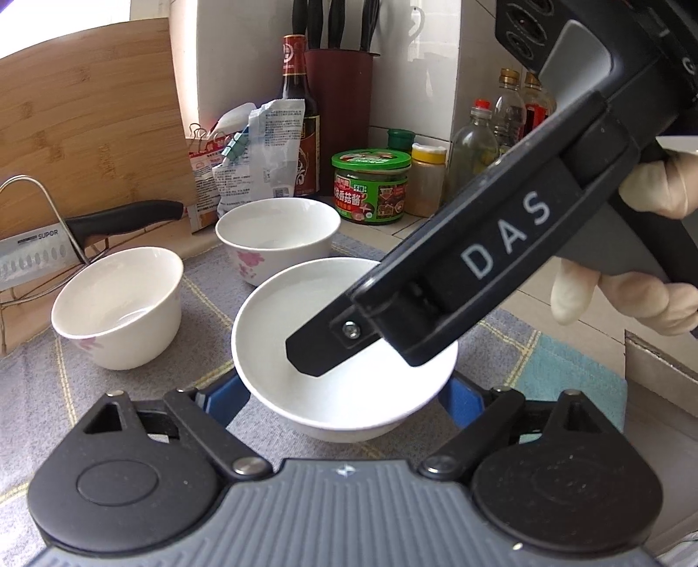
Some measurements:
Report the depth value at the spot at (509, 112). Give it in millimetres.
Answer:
Maybe 403 mm.
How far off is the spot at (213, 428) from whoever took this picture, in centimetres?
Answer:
Its depth is about 7.5 cm.
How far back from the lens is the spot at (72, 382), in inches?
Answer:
I'd estimate 7.1 in.
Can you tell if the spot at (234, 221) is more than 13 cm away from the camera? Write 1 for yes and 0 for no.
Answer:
1
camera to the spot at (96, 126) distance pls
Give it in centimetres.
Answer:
That's 22.8 cm.
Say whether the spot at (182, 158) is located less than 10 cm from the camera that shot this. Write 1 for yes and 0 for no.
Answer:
0
